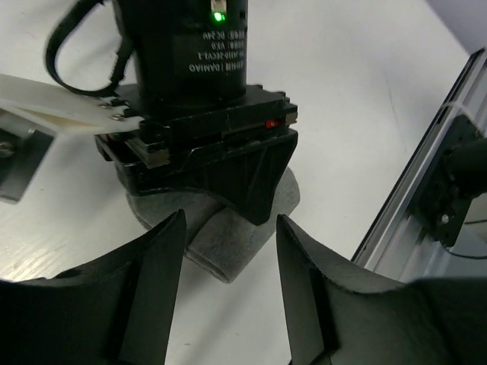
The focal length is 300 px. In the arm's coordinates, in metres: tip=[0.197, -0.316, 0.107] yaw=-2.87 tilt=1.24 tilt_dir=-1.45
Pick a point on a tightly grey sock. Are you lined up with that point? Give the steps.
Tightly grey sock: pixel (224, 241)
Going straight down, the gripper lands at: (194, 239)
Offset right in the picture ≈ 0.020 m
Offset up in the picture ≈ -0.002 m
Picture right, in the arm's axes = (cos(yaw), sin(yaw)) = (cos(-2.87), sin(-2.87)) = (-0.963, -0.268)
Picture up, in the arm's axes = (-sin(yaw), cos(yaw)) = (0.268, -0.963)
Move = offset right × picture right + offset up × picture up = 0.020 × (-0.963, -0.268) + (-0.002) × (0.268, -0.963) = (-0.020, -0.003) m
Goal = tip + move = (0.197, -0.316) + (-0.020, -0.003) = (0.177, -0.319) m
Length of the move = √((-0.020)² + (-0.003)²) = 0.02022 m
Lined up (within 0.02 m)? 0.02022 ≥ 0.02, so no
